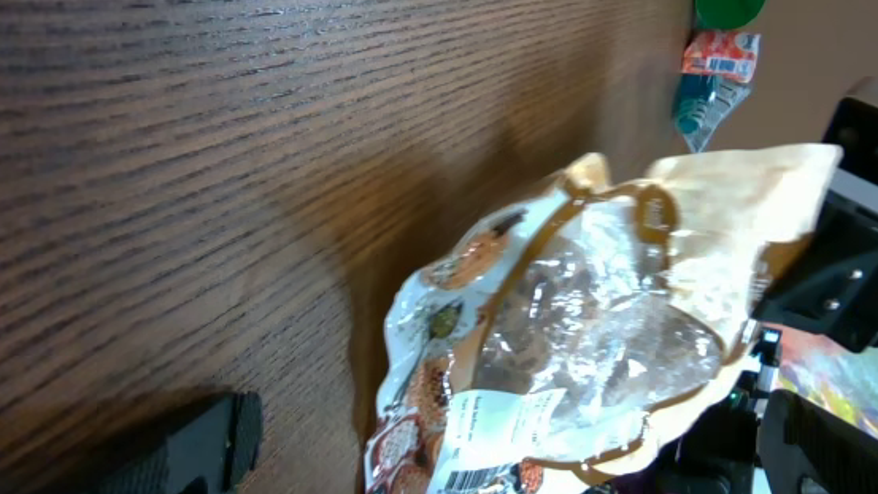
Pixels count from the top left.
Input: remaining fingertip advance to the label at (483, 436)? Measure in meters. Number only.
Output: 0.041
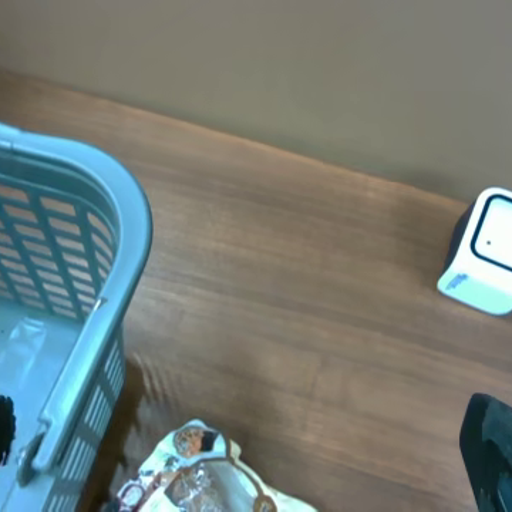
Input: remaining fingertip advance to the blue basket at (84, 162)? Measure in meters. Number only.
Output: 0.205
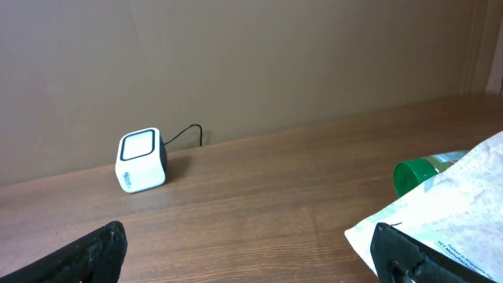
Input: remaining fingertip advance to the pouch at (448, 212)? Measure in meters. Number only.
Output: 0.115
